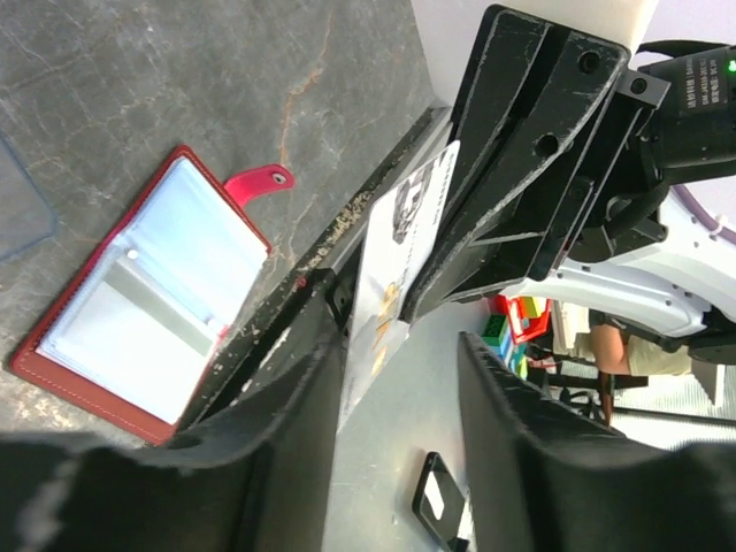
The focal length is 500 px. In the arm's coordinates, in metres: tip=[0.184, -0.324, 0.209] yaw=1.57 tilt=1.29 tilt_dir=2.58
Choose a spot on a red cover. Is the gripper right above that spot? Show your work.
Red cover: pixel (30, 365)
Going straight down, the gripper lands at: (52, 329)
Gap right in the image ≈ -0.006 m
Gap up in the image ≈ -0.016 m
Image right, in the arm's axes = (cos(yaw), sin(yaw)) = (cos(1.57), sin(1.57)) = (0.001, 1.000)
Image up, in the arm's axes = (-sin(yaw), cos(yaw)) = (-1.000, 0.001)
Move = gap right · image right + gap up · image up = -0.006 · (0.001, 1.000) + (-0.016) · (-1.000, 0.001) = (0.016, -0.006) m
New position = tip + move = (0.184, -0.324) + (0.016, -0.006) = (0.200, -0.330) m
Distance to move = √(0.016² + (-0.006)²) = 0.017 m
Lined up (within 0.02 m)? 0.017 < 0.02, so yes
